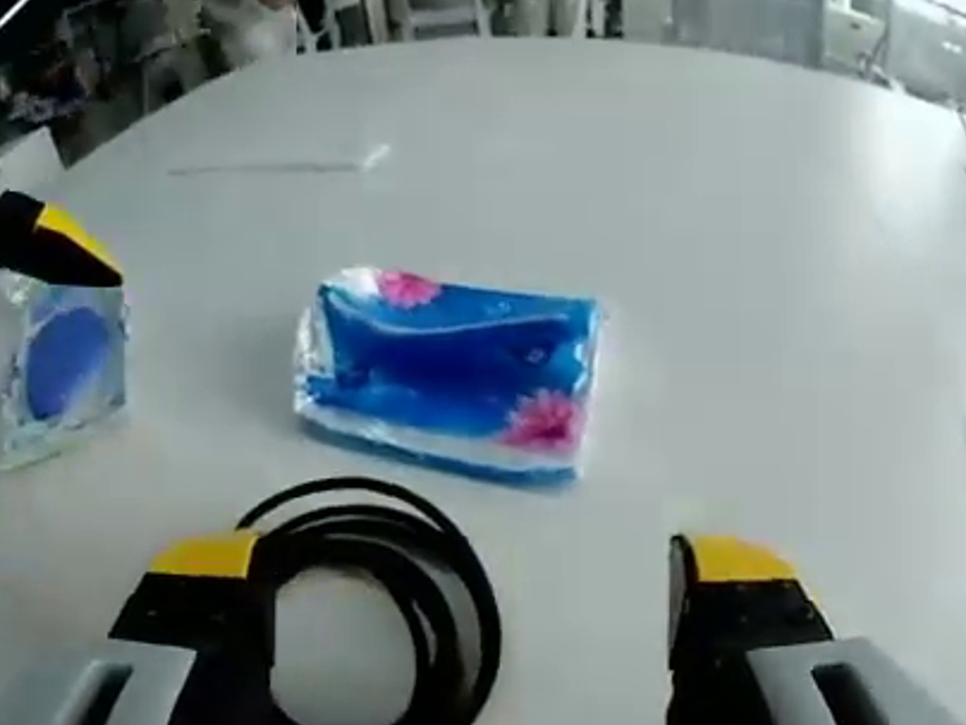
Query: Give your best guess for how wide the blue packet at 448,376 is.
A: 48 centimetres
B: 13 centimetres
C: 25 centimetres
Result: B: 13 centimetres
Query: I'd like the distance from the camera to the blue packet at 448,376.
A: 11 centimetres
B: 5 centimetres
C: 3 centimetres
D: 23 centimetres
Result: D: 23 centimetres
